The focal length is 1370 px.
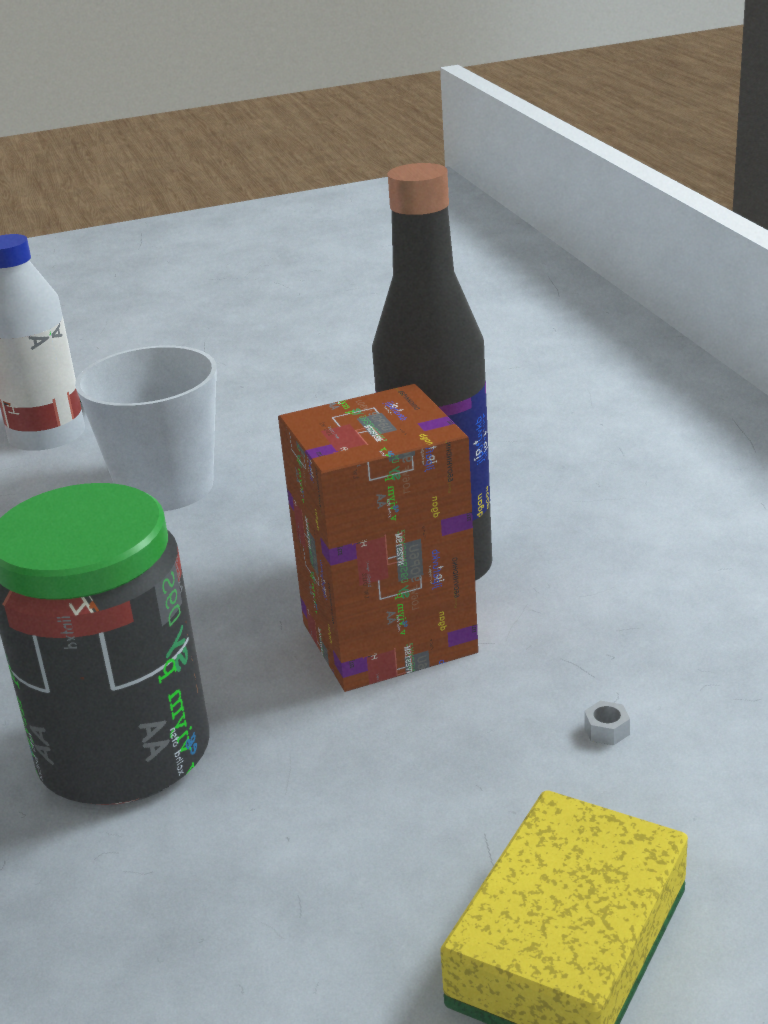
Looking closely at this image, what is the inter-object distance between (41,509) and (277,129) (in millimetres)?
4297

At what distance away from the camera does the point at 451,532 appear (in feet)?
2.23

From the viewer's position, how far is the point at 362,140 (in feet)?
14.80

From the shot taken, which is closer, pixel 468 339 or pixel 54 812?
pixel 54 812

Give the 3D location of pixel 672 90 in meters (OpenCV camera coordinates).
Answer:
(1.004, -1.467, 4.775)

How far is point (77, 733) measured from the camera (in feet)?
2.01

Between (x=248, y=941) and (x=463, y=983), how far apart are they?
0.324 feet

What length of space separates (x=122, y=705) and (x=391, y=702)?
5.78 inches

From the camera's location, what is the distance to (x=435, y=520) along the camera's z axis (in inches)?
26.47

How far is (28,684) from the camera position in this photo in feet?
2.00

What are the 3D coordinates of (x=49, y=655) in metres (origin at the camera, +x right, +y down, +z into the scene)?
(-0.144, 0.062, 0.592)

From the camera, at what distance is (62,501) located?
0.62m

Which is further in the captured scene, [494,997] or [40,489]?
[40,489]

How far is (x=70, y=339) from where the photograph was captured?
1.14 m

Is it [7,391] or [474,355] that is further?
[7,391]

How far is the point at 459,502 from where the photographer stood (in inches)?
26.48

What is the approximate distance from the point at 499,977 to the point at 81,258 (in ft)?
3.16
